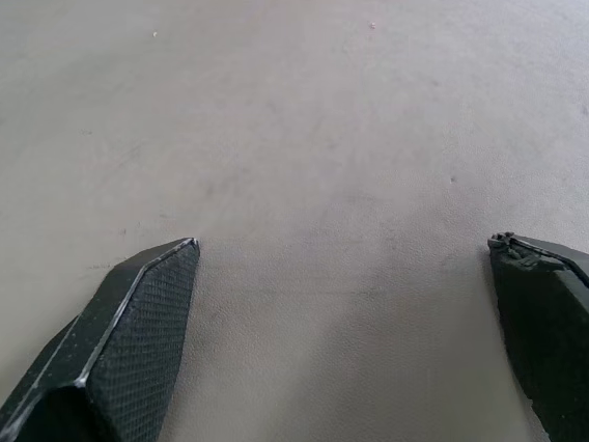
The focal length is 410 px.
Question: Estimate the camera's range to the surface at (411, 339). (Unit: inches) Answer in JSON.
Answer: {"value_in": 3.6}

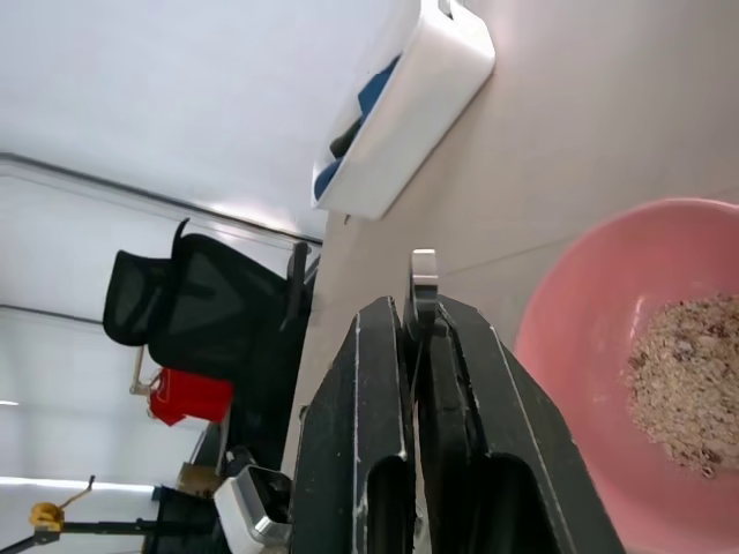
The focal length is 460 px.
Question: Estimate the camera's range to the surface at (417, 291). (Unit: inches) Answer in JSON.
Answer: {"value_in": 2.9}

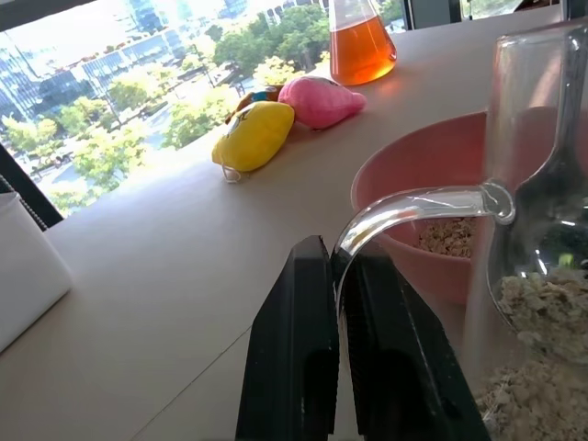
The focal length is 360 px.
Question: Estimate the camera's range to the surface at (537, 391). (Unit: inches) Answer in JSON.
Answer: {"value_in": 4.0}

